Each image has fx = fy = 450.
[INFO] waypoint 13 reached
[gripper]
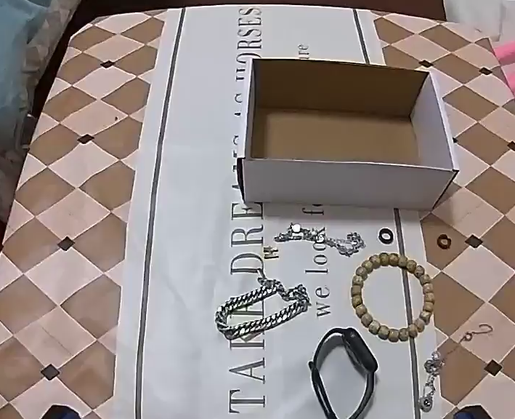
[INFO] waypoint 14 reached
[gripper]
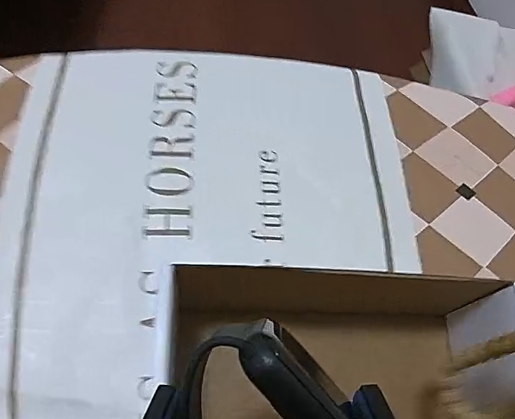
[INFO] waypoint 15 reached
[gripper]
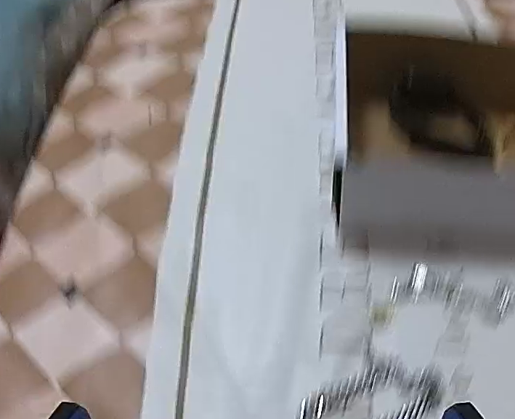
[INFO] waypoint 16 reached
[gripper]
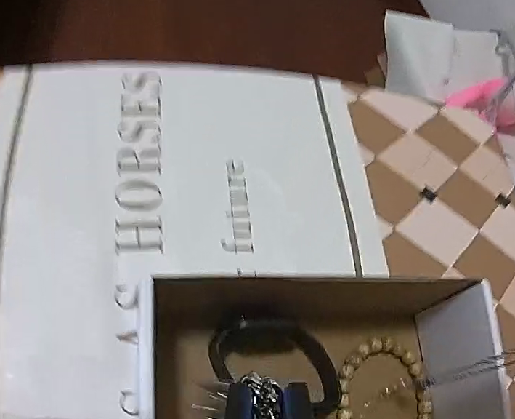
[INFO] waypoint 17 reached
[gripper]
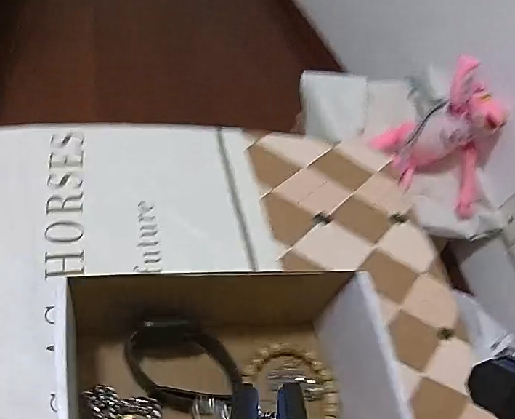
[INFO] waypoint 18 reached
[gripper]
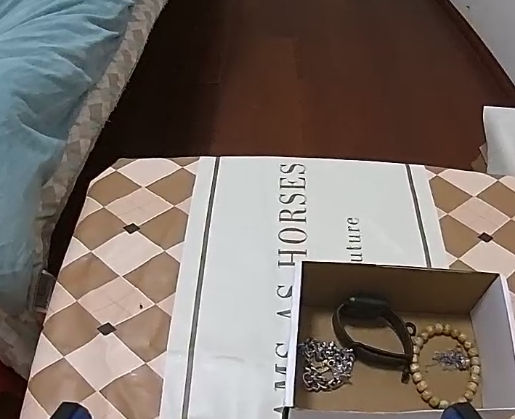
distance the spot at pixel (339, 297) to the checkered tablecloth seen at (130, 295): 198 millimeters.
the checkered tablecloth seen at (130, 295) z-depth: 411 millimeters.
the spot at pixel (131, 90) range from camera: 1428 millimeters.
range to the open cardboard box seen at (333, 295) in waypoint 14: 221 millimeters.
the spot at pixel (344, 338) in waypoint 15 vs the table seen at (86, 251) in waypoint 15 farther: The table seen at (86, 251) in waypoint 15.
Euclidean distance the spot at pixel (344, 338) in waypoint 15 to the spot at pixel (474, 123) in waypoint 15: 175 millimeters.
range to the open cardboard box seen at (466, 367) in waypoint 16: 219 millimeters.
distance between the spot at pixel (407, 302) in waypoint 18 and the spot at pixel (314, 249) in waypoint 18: 108 millimeters.
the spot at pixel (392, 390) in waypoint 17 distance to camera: 225 millimeters.
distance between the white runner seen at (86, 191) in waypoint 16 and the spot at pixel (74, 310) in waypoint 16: 76 millimeters.
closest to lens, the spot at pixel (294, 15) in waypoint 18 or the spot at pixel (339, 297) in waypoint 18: The spot at pixel (339, 297) in waypoint 18.
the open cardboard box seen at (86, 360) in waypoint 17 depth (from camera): 248 millimeters.
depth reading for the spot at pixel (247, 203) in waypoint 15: 281 millimeters.
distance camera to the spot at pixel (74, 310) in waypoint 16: 229 millimeters.
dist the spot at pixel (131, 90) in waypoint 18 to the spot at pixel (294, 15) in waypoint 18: 780 millimeters.
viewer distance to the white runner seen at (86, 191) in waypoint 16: 264 millimeters.
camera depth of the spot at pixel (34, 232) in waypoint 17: 294 millimeters.
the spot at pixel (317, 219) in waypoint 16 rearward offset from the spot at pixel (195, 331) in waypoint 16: 56 millimeters.
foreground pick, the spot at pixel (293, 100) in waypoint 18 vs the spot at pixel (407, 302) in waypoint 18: The spot at pixel (407, 302) in waypoint 18.
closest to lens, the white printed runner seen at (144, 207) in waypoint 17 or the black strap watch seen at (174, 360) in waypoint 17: The black strap watch.
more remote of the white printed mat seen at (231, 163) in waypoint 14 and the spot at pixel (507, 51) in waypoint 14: The spot at pixel (507, 51) in waypoint 14.
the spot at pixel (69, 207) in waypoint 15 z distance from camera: 300 millimeters.
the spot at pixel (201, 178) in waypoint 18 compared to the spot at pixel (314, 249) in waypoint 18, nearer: The spot at pixel (314, 249) in waypoint 18.
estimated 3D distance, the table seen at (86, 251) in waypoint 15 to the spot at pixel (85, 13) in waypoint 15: 387 millimeters.
